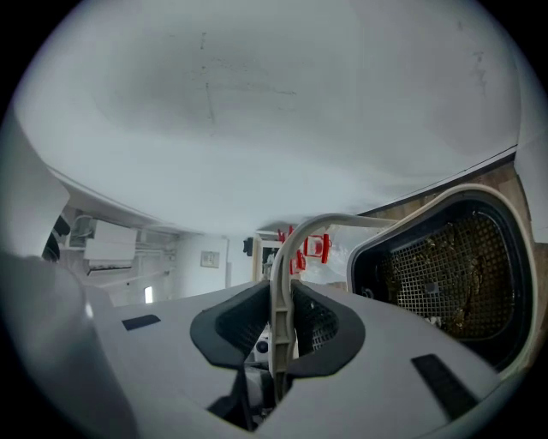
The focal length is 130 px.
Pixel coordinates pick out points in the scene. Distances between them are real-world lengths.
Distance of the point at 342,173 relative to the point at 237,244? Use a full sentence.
As the crow flies, the point at 237,244 to the point at 342,173 is 3.43m.
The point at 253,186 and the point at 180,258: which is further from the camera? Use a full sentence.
Checking the point at 253,186 against the point at 180,258, the farther from the camera turns out to be the point at 180,258.
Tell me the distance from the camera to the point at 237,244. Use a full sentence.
The depth of the point at 237,244 is 3.43m.
